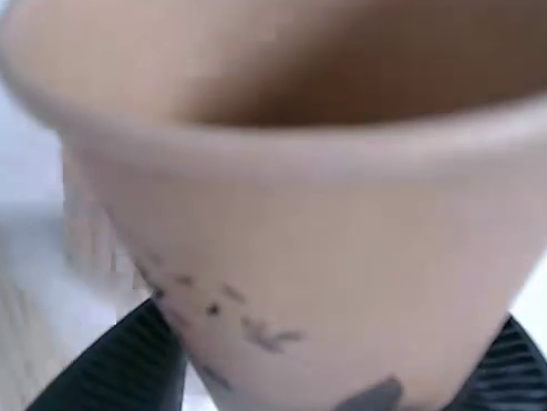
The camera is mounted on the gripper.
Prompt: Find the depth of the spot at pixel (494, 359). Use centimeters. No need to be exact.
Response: 10

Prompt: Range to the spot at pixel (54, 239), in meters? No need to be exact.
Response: 0.34

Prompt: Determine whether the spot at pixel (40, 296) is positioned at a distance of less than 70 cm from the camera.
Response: yes

